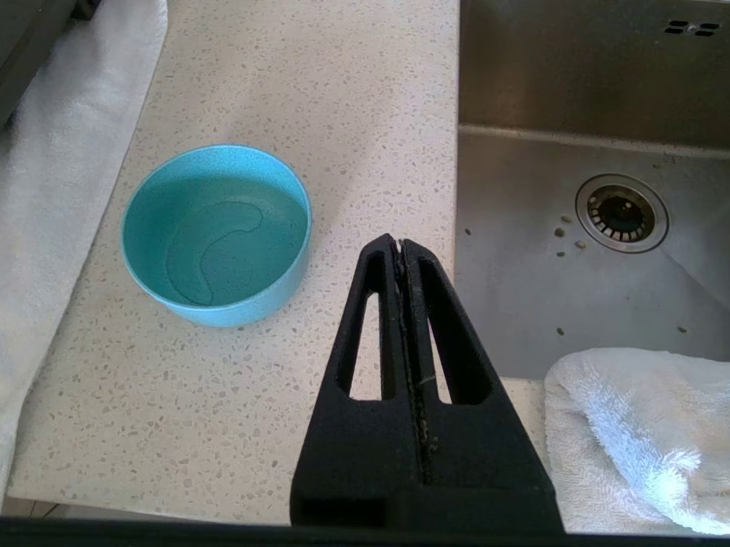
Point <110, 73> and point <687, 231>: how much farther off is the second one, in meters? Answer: ~0.252 m
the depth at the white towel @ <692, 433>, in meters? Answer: ~0.302 m
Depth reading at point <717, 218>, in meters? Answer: ~0.664 m
